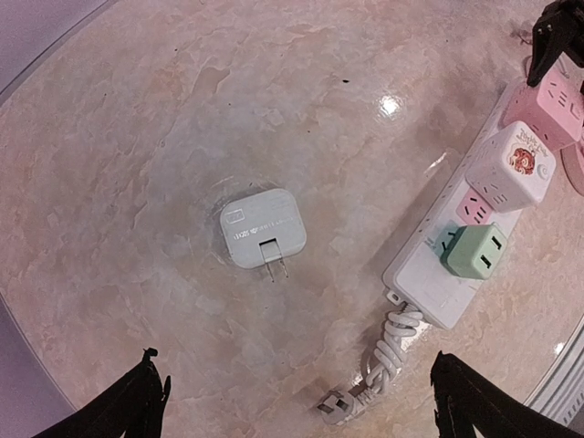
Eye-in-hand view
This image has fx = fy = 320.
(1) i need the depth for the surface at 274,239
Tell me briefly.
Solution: Close to 26.4 centimeters.
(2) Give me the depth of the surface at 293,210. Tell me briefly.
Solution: 26.7 centimeters.
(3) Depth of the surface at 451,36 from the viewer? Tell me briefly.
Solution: 32.4 centimeters or so.
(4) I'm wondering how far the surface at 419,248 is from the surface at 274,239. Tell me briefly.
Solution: They're about 12.2 centimeters apart.
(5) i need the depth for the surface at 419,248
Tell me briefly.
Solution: 25.6 centimeters.
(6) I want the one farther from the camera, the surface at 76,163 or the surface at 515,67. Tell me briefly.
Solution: My answer is the surface at 515,67.
